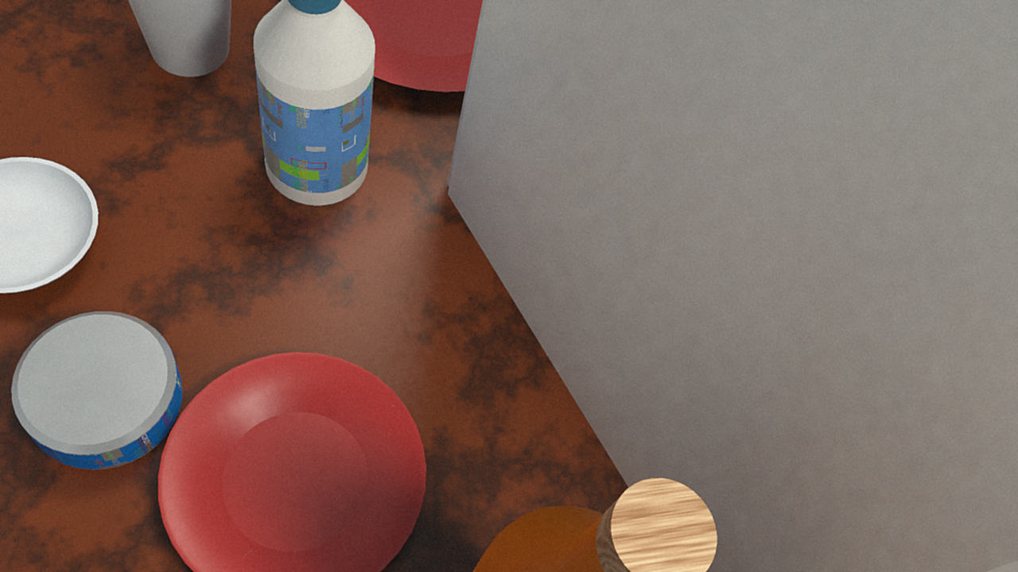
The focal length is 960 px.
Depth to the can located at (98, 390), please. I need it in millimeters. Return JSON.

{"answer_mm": 524}

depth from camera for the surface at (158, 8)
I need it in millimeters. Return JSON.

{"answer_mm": 603}

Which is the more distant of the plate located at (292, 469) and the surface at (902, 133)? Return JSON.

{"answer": "plate located at (292, 469)"}

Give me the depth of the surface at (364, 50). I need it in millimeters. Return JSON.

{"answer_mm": 547}

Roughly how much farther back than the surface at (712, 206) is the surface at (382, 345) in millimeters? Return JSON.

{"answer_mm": 205}

